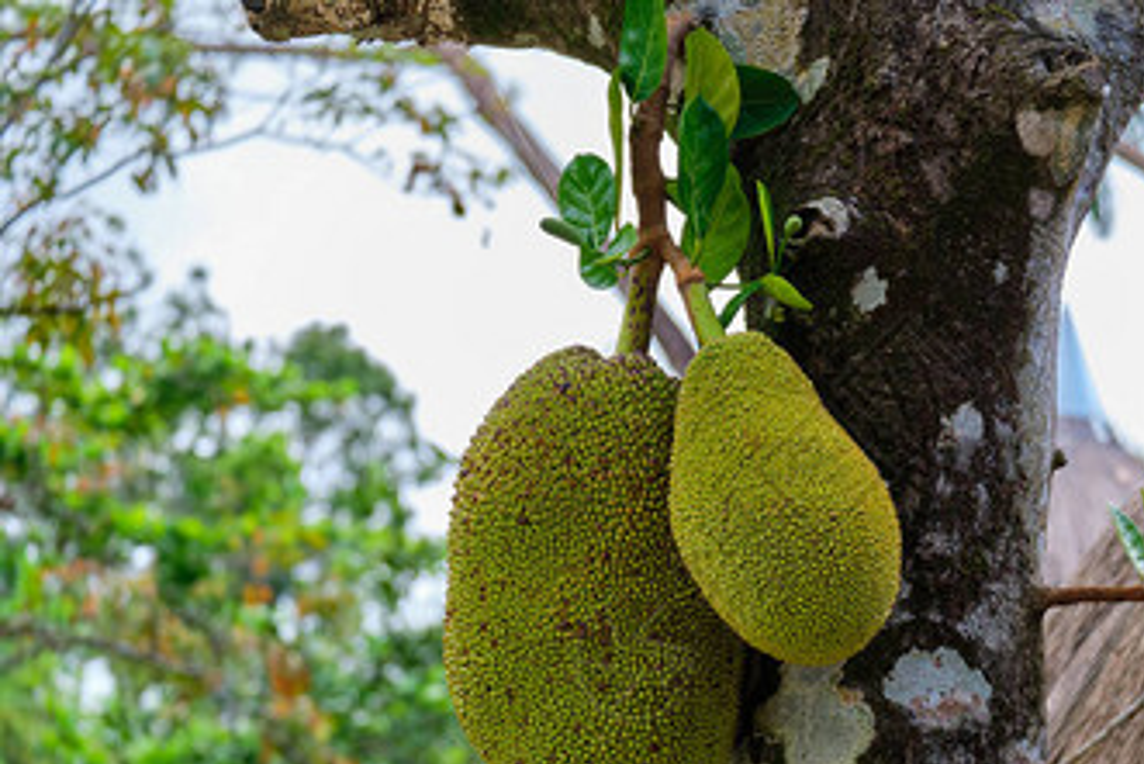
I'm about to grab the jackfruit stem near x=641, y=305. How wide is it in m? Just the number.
0.02

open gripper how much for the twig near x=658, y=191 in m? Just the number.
0.02

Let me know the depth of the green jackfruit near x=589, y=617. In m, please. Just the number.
1.81

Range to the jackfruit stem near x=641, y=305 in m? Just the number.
1.93

